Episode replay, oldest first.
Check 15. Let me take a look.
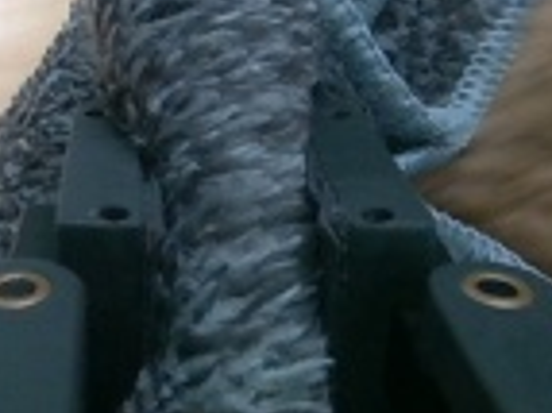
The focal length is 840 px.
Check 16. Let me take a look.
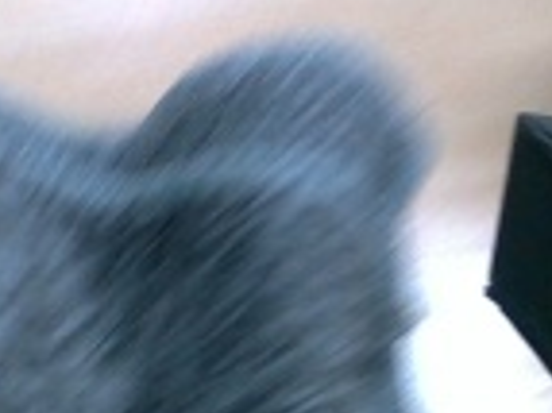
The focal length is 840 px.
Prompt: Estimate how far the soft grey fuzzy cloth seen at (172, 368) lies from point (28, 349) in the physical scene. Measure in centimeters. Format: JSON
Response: {"answer_cm": 3.0}

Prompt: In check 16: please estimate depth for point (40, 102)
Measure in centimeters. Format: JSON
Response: {"answer_cm": 19.9}

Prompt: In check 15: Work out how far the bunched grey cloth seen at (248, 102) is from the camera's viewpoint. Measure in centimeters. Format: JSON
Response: {"answer_cm": 9.6}

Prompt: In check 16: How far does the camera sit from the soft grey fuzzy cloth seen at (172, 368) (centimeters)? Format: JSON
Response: {"answer_cm": 15.3}

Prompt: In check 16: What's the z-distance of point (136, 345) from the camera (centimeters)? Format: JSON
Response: {"answer_cm": 16.0}

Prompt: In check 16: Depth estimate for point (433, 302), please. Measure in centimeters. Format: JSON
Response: {"answer_cm": 18.7}

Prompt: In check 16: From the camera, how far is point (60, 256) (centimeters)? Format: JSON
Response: {"answer_cm": 17.1}

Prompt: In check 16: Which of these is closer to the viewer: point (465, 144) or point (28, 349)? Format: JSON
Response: {"answer": "point (28, 349)"}

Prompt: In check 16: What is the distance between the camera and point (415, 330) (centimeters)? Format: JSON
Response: {"answer_cm": 18.3}

